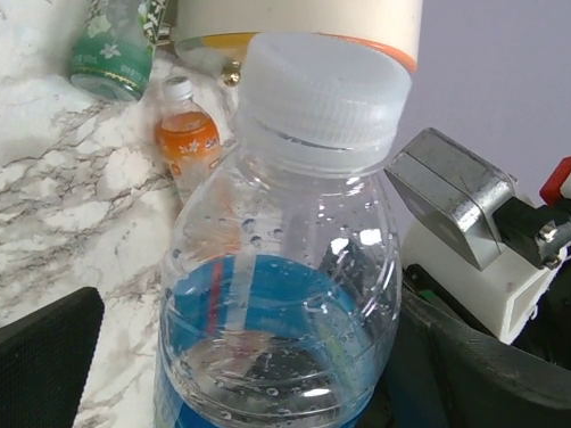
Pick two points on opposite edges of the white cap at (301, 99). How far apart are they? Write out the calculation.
Physical span: about 3.1 cm
Opposite edges: (240, 83), (396, 125)
Apparent span = sqrt((396 - 240)^2 + (125 - 83)^2) = 162 px
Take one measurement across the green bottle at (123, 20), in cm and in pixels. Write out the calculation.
Physical span: about 5.8 cm
Opposite edges: (89, 12), (159, 30)
Apparent span = sqrt((159 - 89)^2 + (30 - 12)^2) = 72 px
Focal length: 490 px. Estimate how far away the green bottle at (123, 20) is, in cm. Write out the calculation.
Distance from the camera = focal length * physical span / apparent span = 490 * 5.8 / 72 = 39.5 cm
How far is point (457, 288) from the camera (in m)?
0.191
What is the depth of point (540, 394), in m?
0.070
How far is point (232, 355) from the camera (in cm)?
10.8
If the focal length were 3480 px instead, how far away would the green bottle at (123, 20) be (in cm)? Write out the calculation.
Distance from the camera = focal length * physical span / apparent span = 3480 * 5.8 / 72 = 280.3 cm
